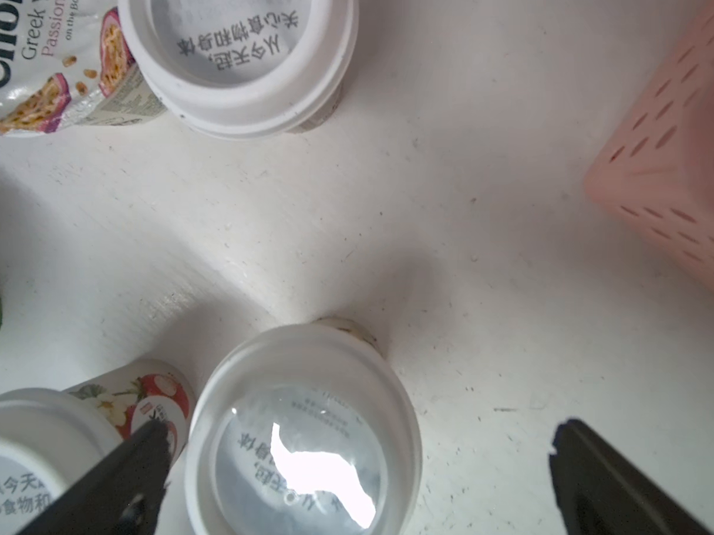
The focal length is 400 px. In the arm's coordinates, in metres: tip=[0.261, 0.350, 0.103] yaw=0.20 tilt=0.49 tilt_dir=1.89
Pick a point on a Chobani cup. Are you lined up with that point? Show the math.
Chobani cup: at (13, 6)
Spot straight below the gripper: (363, 411)
Gap right in the picture ~ -0.130 m
Gap up in the picture ~ 0.121 m
Picture right, in the arm's axes = (cos(yaw), sin(yaw)) = (cos(0.20), sin(0.20)) = (0.980, 0.199)
Picture up, in the arm's axes = (-sin(yaw), cos(yaw)) = (-0.199, 0.980)
Move = gap right * picture right + gap up * picture up = -0.130 * (0.980, 0.199) + 0.121 * (-0.199, 0.980) = (-0.151, 0.093) m
New position = tip + move = (0.261, 0.350) + (-0.151, 0.093) = (0.110, 0.443) m
Distance to move = sqrt((-0.151)**2 + 0.093**2) = 0.177 m
Lined up (within 0.02 m)? 0.177 >= 0.02, so no
